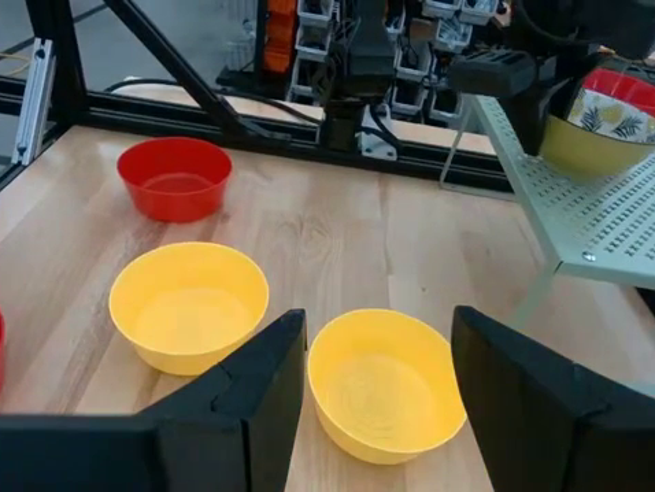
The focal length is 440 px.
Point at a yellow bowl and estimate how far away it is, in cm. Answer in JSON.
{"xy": [188, 299], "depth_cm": 39.3}
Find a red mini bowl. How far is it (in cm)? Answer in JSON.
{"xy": [173, 169], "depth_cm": 52.5}
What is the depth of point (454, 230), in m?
0.546
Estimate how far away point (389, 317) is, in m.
0.363
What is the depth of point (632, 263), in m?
0.312
